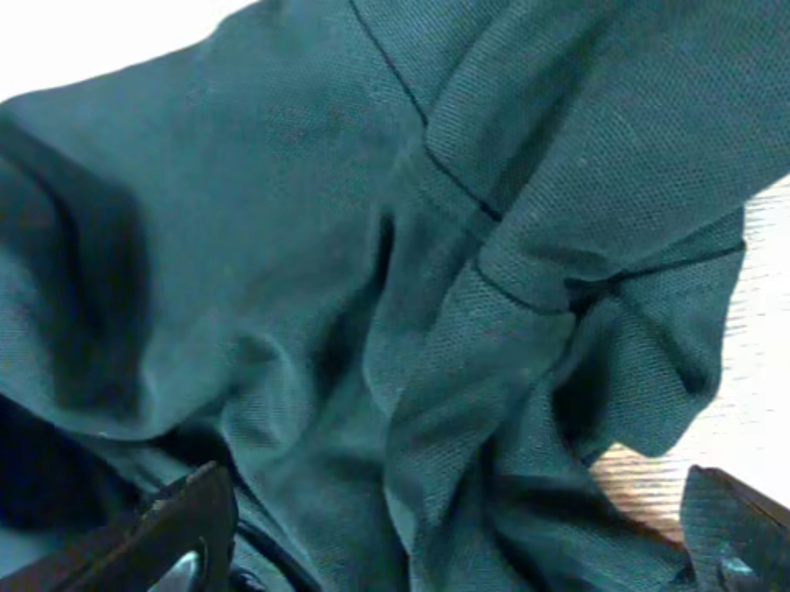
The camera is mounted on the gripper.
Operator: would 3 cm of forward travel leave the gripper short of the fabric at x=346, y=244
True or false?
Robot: true
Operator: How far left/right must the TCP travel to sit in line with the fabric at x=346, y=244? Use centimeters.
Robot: left by 3.3 cm
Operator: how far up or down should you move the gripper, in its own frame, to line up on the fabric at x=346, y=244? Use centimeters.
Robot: up by 2.5 cm
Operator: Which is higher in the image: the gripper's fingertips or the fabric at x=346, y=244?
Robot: the fabric at x=346, y=244
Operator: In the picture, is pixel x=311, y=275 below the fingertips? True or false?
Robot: false
